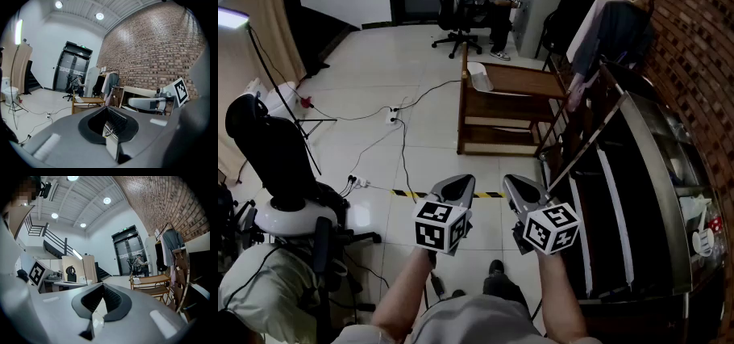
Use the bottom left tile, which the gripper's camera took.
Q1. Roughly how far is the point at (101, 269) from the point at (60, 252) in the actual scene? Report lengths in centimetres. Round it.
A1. Approx. 328cm.

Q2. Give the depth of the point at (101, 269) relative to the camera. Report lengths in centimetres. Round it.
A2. Approx. 417cm.

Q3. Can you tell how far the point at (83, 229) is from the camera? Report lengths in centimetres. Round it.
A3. Approx. 514cm.

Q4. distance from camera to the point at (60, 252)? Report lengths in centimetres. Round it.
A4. Approx. 247cm.

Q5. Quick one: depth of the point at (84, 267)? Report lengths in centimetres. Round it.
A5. Approx. 270cm.

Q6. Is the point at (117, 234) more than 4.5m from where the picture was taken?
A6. No.

